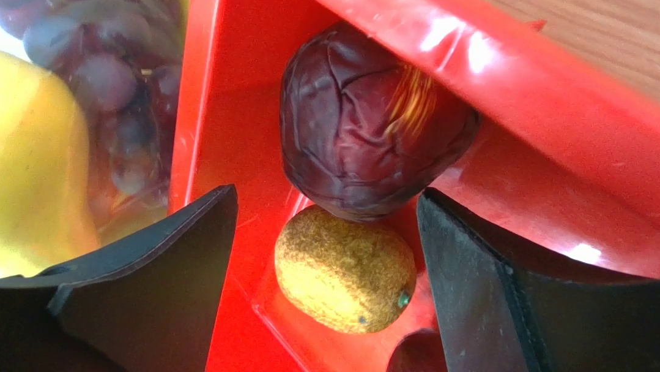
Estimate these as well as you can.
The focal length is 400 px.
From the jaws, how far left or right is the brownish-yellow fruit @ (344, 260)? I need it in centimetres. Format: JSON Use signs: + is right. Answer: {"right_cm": 0.8}
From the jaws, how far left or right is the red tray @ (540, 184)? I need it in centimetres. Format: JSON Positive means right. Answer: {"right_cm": 7.6}
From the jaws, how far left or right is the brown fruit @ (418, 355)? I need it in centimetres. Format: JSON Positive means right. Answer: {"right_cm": 3.9}
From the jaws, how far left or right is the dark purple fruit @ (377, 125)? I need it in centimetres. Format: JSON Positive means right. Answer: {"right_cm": 1.4}
